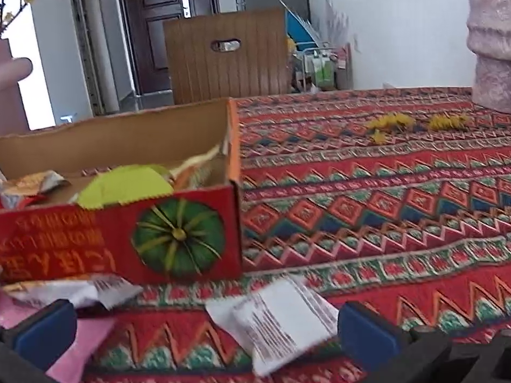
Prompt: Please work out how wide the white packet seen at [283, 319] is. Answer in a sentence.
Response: From the image, the width of the white packet seen at [283, 319] is estimated at 5.1 centimetres.

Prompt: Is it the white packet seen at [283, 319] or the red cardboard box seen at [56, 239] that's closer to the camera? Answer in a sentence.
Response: Out of the white packet seen at [283, 319] and the red cardboard box seen at [56, 239], closest to the camera is the white packet.

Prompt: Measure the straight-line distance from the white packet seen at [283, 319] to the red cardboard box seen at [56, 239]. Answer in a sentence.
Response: Measured in 3D, the distance from the white packet seen at [283, 319] to the red cardboard box seen at [56, 239] is 15.4 centimetres.

